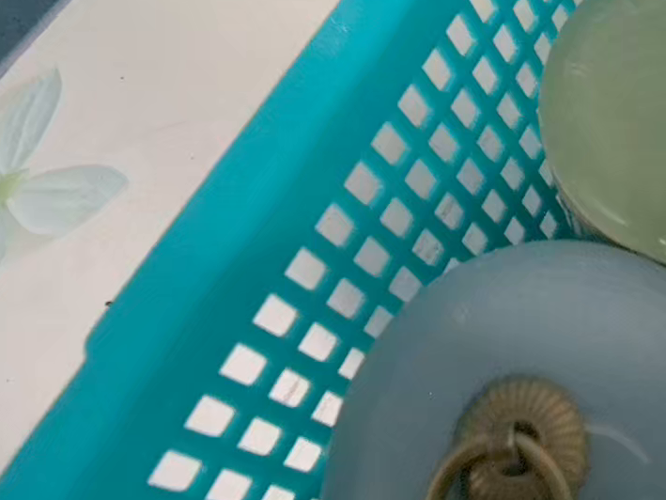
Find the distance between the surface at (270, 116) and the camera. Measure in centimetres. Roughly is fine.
14 cm
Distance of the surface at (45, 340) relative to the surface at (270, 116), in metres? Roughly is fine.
0.20 m
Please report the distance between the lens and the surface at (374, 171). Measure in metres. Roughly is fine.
0.14 m
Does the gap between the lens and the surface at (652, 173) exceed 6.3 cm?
yes
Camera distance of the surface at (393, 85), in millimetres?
139 mm
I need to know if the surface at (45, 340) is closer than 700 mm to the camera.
yes
